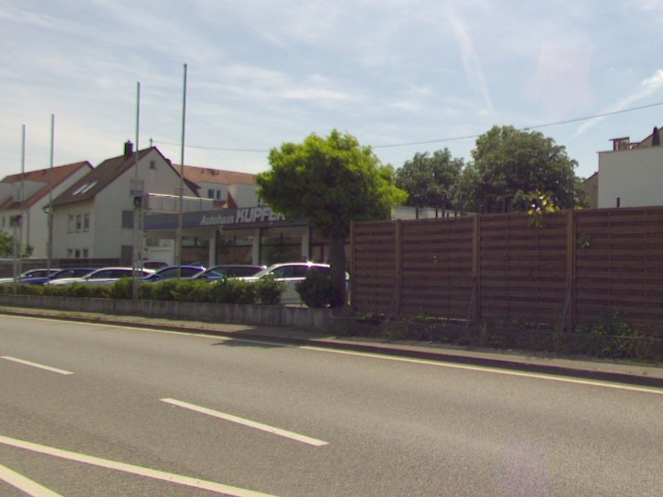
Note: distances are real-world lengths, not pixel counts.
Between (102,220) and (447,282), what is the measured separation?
53143 mm

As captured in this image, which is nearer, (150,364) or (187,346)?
(150,364)

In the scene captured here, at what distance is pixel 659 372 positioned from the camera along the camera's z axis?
26.2ft

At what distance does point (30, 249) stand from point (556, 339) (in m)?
76.6

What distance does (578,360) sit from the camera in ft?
30.4

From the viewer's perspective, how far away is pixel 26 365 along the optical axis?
12068 mm

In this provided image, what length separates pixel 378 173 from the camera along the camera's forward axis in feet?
52.2

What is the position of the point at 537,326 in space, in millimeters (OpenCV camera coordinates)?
(3219, 1197, 10769)

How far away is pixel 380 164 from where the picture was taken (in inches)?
671

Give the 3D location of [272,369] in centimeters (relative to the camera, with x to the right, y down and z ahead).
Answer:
(-80, 168, 1043)

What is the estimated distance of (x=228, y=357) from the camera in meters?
12.1

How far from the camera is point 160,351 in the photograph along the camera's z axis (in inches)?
528

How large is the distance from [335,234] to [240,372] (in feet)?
21.3

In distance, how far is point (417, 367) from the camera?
996 cm

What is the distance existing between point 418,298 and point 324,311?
2.62 metres

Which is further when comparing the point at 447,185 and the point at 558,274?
the point at 447,185

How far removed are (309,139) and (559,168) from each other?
3856cm

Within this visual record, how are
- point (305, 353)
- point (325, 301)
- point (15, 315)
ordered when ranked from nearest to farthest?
point (305, 353) → point (325, 301) → point (15, 315)

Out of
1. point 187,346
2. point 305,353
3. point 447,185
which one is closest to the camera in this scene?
point 305,353

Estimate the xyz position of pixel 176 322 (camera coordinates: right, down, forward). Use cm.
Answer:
(-403, 192, 2001)

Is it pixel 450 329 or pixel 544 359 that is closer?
pixel 544 359

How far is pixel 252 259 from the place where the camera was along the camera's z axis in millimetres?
39010

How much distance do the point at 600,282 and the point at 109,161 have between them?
6614cm
